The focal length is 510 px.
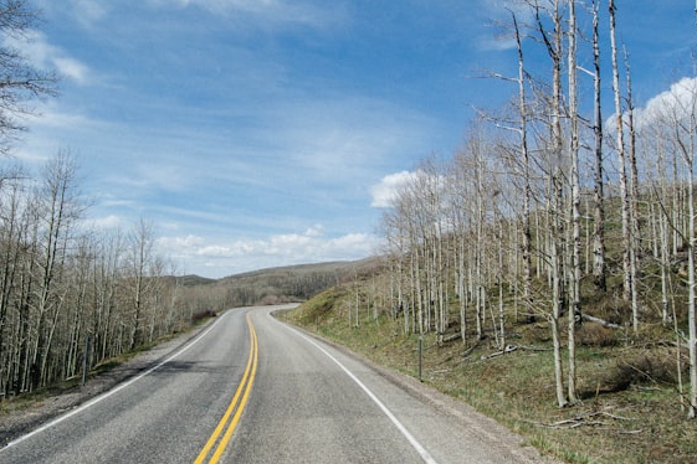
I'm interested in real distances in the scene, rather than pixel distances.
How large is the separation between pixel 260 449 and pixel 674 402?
298 inches

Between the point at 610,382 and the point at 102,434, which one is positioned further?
the point at 610,382

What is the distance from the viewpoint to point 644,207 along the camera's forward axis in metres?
38.1

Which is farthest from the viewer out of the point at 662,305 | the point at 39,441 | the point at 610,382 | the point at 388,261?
the point at 388,261

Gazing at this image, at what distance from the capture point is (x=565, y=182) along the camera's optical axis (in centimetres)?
1195

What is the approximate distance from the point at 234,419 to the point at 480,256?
15.8m

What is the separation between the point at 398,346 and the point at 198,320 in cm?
5539

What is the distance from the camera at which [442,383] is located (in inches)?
635

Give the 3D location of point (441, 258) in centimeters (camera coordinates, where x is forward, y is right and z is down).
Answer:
(2985, 510, 165)

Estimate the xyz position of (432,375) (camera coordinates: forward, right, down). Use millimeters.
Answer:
(18394, 2888, 5189)

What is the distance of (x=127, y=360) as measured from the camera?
21.5 m

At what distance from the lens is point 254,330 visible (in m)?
42.2

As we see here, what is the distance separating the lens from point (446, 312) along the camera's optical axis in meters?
29.6

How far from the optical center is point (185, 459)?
697cm

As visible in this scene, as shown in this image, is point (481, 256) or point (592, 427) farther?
point (481, 256)

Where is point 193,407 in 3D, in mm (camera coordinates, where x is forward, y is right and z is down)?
(10909, -3532, 3983)

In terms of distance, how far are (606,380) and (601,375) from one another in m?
0.39

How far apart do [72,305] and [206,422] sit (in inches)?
1197

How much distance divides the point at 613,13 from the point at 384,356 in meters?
17.6

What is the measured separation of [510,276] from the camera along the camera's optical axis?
13.0 meters

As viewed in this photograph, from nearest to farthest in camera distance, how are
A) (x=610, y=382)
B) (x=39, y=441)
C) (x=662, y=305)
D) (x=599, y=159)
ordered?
(x=39, y=441) < (x=610, y=382) < (x=662, y=305) < (x=599, y=159)

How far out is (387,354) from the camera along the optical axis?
88.3 ft
